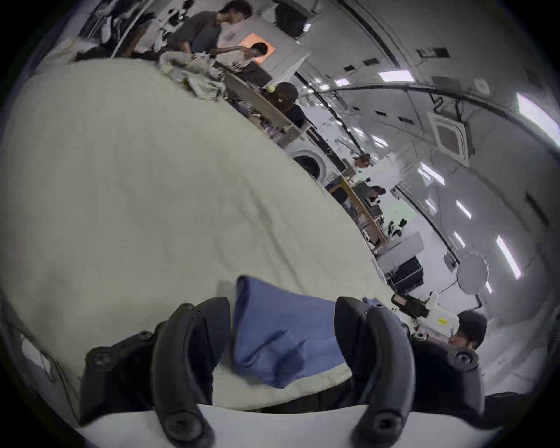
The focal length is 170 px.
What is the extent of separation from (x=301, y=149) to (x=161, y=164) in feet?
4.642

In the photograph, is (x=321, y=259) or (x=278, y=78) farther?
(x=278, y=78)

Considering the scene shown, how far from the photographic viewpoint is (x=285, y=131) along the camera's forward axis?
147.0cm

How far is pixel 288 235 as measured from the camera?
1.122 feet

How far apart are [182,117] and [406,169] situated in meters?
8.063

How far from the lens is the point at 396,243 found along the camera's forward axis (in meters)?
4.372

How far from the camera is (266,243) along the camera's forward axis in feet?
0.883

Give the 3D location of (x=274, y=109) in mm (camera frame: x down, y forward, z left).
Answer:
(-962, 1180, 44)

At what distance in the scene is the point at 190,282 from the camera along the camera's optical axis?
0.139 metres

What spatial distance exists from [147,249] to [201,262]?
0.192 feet

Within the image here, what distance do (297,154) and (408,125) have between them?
807.1 cm

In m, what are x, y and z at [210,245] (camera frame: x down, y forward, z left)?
(0.025, 0.183, 0.082)

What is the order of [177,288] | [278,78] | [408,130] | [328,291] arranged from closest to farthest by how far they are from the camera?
[177,288] → [328,291] → [278,78] → [408,130]

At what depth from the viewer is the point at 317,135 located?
1.330 m

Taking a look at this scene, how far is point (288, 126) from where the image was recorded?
1338 mm

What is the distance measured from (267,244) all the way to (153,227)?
0.566ft

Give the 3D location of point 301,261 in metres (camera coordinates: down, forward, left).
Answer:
(0.073, 0.319, -0.042)

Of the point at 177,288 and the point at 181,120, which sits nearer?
the point at 177,288

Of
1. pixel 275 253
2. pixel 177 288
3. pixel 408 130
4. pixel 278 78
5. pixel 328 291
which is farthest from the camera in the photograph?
pixel 408 130

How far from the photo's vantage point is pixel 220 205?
0.237m

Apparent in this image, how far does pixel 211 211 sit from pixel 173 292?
12.5cm

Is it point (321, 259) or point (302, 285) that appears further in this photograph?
point (321, 259)

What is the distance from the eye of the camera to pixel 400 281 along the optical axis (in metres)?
4.879
